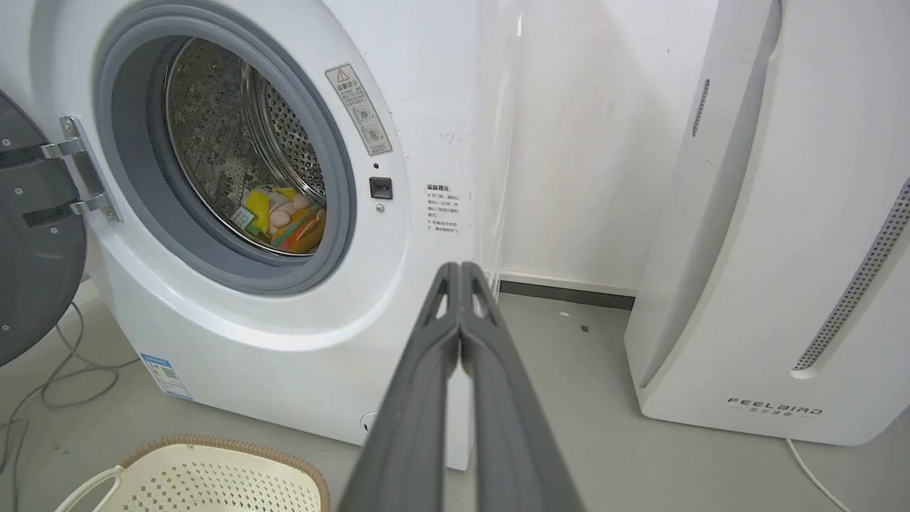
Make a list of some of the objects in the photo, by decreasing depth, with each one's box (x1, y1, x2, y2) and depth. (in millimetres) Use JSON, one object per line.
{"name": "white washing machine", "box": [0, 0, 521, 444], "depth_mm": 658}
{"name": "beige plastic laundry basket", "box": [57, 435, 330, 512], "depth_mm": 473}
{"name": "white air purifier", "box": [625, 0, 910, 445], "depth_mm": 453}

